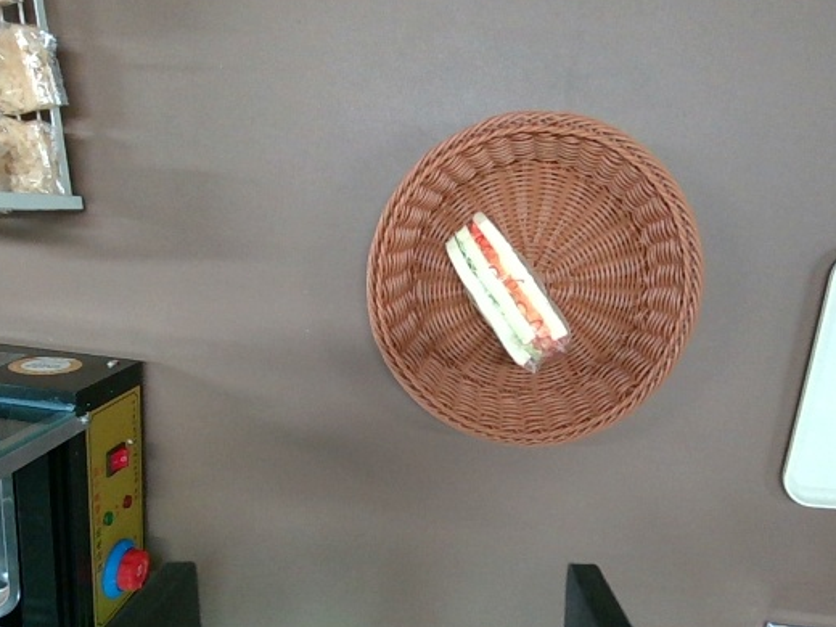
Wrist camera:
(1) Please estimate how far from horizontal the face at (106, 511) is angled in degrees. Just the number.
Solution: 89
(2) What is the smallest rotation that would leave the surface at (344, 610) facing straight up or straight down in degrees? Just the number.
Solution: 0
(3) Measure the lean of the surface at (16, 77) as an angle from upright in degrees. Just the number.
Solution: 85
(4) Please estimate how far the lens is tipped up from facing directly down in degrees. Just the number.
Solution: 10
